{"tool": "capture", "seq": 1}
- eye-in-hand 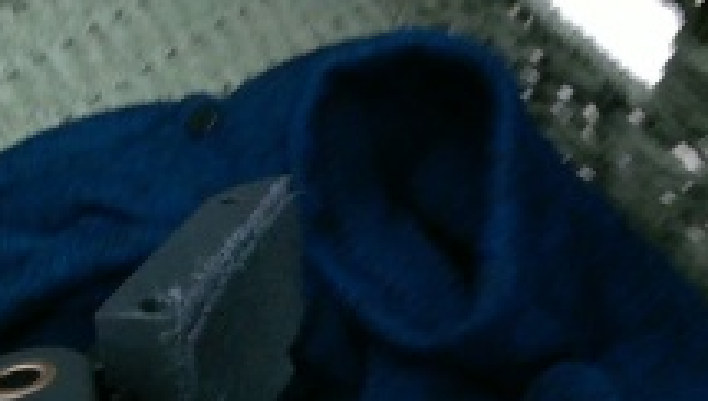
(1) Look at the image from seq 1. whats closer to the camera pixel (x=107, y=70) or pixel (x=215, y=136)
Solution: Pixel (x=215, y=136).
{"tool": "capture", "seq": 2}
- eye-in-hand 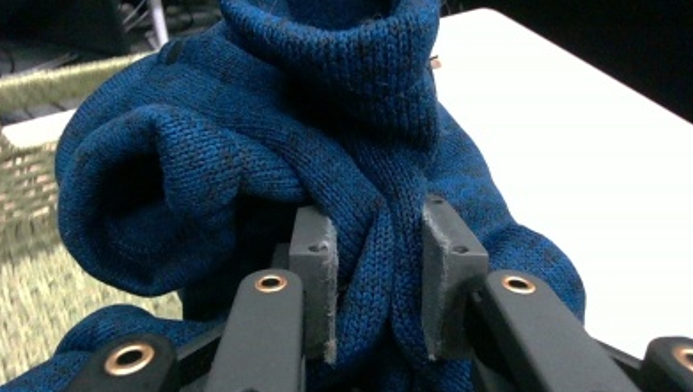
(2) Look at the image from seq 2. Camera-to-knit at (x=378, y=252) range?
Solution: 9 centimetres.
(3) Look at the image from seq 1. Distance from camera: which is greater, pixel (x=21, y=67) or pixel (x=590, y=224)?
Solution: Pixel (x=21, y=67).
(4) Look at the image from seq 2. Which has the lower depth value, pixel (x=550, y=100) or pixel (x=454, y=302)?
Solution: Pixel (x=454, y=302).
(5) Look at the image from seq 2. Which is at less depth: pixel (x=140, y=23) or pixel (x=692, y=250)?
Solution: Pixel (x=692, y=250).
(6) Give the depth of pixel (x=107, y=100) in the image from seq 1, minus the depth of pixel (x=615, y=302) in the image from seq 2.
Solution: -8 centimetres.
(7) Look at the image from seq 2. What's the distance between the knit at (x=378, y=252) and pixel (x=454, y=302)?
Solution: 2 centimetres.
